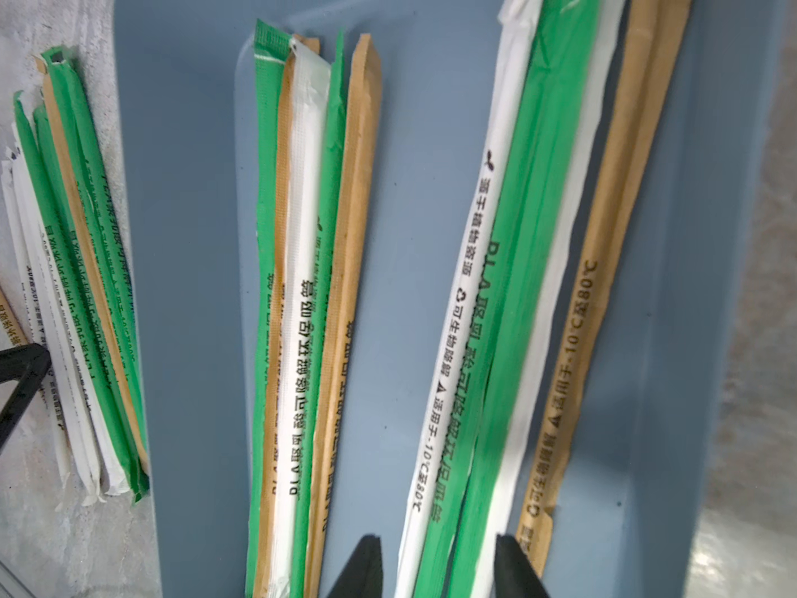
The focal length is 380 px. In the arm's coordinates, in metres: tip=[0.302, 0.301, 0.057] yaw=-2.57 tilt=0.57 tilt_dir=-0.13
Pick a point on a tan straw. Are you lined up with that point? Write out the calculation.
Tan straw: pixel (590, 328)
Spot straight below the gripper: (493, 495)
Error right in the image ≈ 0.028 m
Error up in the image ≈ 0.052 m
Image right, in the arm's axes = (cos(yaw), sin(yaw)) = (cos(-2.57), sin(-2.57)) = (-0.841, -0.541)
Image up, in the arm's axes = (-sin(yaw), cos(yaw)) = (0.541, -0.841)
Move = error right · image right + error up · image up = 0.028 · (-0.841, -0.541) + 0.052 · (0.541, -0.841) = (0.005, -0.059) m
New position = tip + move = (0.302, 0.301) + (0.005, -0.059) = (0.307, 0.242) m
Distance to move = √(0.005² + (-0.059)²) = 0.059 m
Lined up (within 0.02 m)? 0.059 ≥ 0.02, so no
